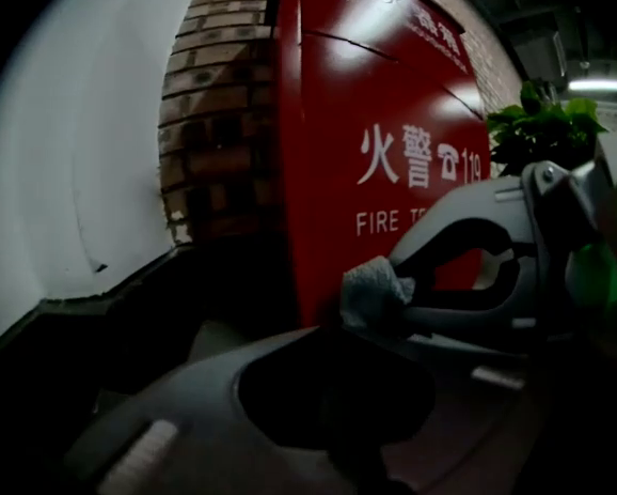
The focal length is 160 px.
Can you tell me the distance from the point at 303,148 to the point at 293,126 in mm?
16

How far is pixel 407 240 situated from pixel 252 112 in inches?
12.50

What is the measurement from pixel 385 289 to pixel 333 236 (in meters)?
0.05

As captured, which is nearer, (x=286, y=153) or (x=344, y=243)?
(x=286, y=153)

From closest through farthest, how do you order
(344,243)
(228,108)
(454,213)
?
(454,213) → (344,243) → (228,108)

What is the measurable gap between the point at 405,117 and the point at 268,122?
0.768 ft

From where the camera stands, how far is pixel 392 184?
118mm

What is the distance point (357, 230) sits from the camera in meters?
0.12

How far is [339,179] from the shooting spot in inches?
4.17

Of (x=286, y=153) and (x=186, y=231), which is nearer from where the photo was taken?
(x=286, y=153)

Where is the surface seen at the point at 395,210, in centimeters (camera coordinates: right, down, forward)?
(7.4, -3.3, 12.5)

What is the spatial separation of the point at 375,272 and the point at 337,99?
0.402ft

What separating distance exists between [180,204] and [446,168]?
39.9 cm

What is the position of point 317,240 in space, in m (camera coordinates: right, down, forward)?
(0.006, -0.005, 0.112)

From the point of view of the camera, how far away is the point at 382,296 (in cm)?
9.0

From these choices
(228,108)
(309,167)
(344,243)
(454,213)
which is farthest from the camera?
(228,108)

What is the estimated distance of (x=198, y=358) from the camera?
0.20m

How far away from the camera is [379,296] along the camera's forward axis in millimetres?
91

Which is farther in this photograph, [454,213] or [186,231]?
[186,231]

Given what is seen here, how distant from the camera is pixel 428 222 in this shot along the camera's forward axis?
0.08 metres

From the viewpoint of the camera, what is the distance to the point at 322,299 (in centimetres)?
13.4

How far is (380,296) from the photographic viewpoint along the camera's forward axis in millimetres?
91

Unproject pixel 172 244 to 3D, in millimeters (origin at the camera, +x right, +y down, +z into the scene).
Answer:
(-255, -6, 256)
